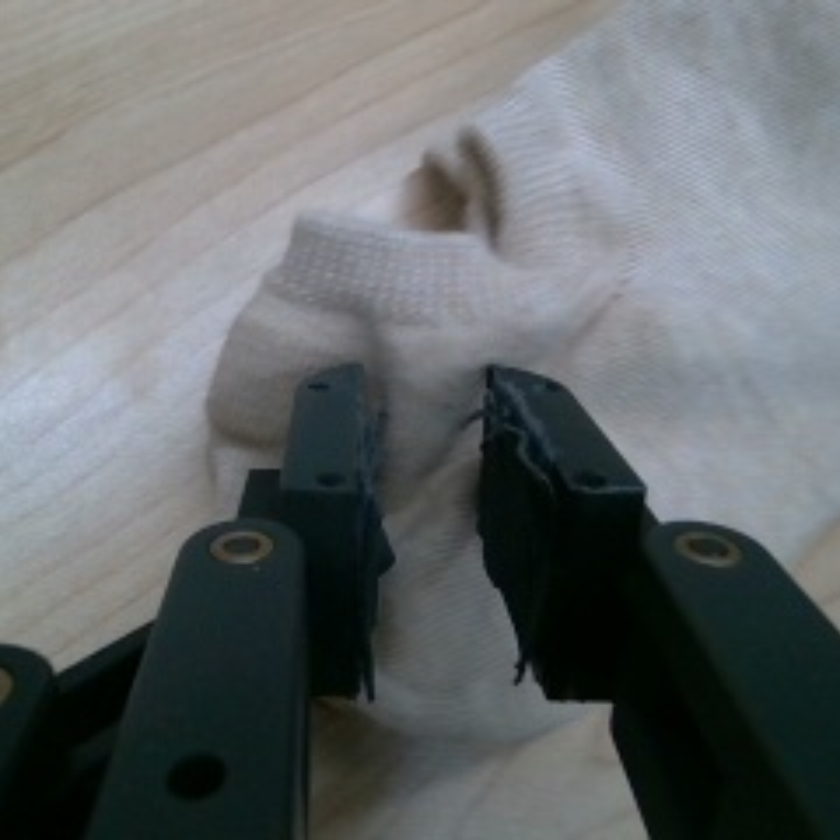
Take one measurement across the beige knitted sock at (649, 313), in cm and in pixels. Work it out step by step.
Real span ≈ 7.5 cm
Endpoints: (504, 100), (804, 540)
Span in pixels = sqrt((804 - 504)^2 + (540 - 100)^2) = 533 px
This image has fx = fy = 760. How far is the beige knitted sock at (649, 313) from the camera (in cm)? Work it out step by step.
Distance = focal length * real span / span in pixels = 760 * 7.5 / 533 = 10.7 cm
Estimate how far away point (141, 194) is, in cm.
12.6
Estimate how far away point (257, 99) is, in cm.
13.4
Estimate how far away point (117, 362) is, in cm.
11.9
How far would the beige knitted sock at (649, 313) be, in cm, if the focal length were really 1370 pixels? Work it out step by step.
Distance = focal length * real span / span in pixels = 1370 * 7.5 / 533 = 19.3 cm
